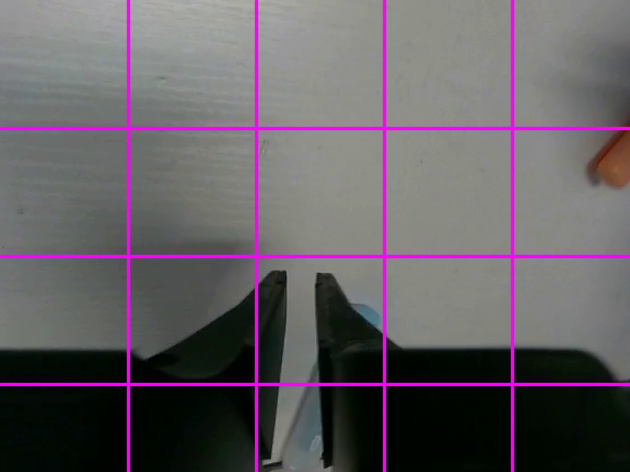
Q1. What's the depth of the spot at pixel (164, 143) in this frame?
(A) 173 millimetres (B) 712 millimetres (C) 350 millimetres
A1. A

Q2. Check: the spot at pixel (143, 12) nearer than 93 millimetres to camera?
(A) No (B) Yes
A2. A

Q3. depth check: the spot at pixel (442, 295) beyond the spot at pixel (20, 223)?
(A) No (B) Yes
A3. B

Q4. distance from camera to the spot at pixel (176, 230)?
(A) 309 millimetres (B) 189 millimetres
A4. B

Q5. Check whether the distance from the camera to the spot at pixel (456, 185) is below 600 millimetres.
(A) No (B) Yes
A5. B

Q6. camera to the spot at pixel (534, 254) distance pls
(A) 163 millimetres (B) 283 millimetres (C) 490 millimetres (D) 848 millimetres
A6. B

